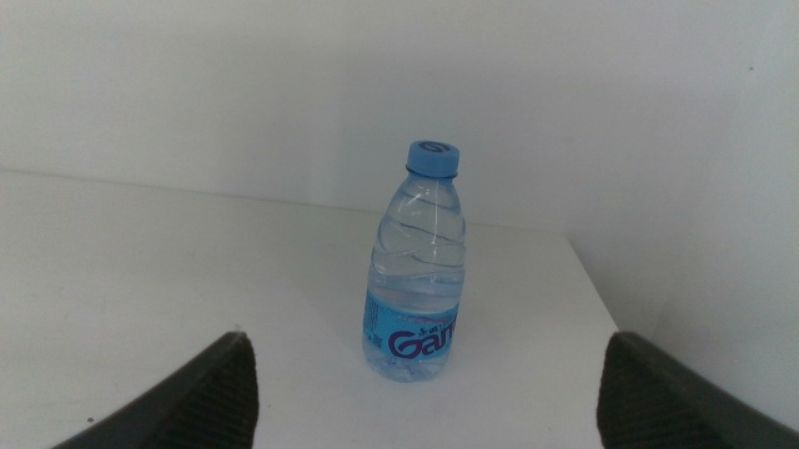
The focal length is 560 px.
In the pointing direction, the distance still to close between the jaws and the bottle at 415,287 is 22 cm.
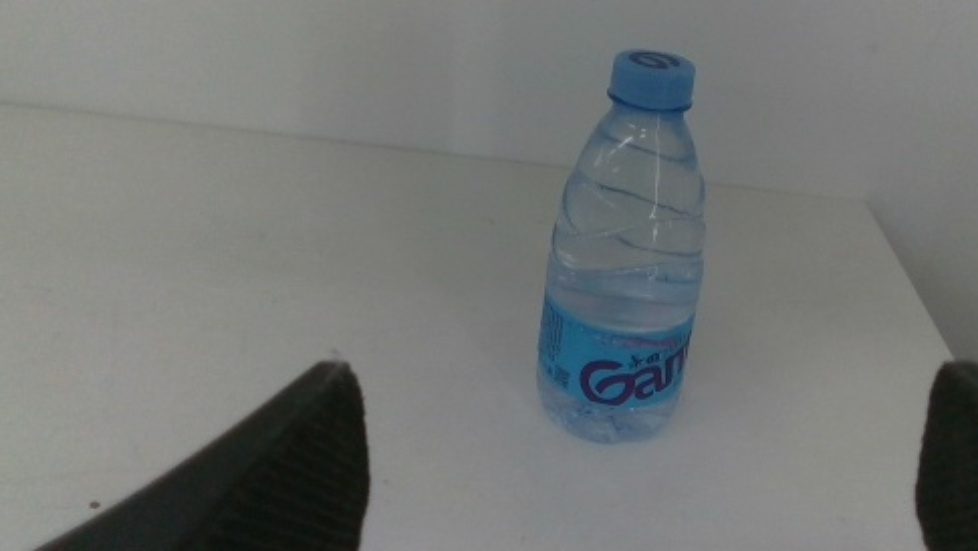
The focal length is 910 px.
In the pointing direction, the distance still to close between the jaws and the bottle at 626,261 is 22 cm.
